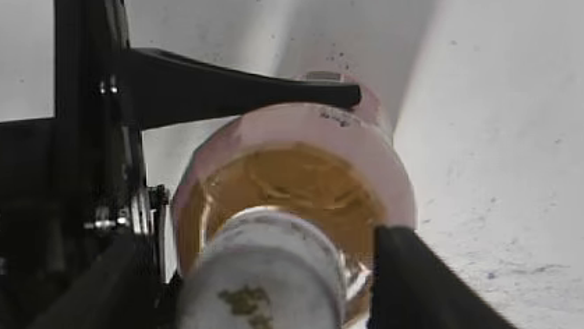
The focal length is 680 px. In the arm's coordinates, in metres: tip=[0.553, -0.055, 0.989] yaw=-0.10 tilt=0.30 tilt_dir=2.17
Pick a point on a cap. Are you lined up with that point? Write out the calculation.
Cap: at (261, 311)
Spot straight below the gripper: (264, 280)
Gap right in the image: about 0.001 m
Gap up in the image: about -0.003 m
Image right, in the arm's axes = (cos(yaw), sin(yaw)) = (cos(-0.10), sin(-0.10)) = (0.995, -0.100)
Image up, in the arm's axes = (-sin(yaw), cos(yaw)) = (0.100, 0.995)
Move = gap right * image right + gap up * image up = 0.001 * (0.995, -0.100) + (-0.003) * (0.100, 0.995) = (0.001, -0.003) m
Target = tip + move = (0.553, -0.055) + (0.001, -0.003) = (0.554, -0.058) m
Distance to move = sqrt(0.001^2 + (-0.003)^2) = 0.003 m
Lined up (within 0.02 m)? 0.003 < 0.02, so yes
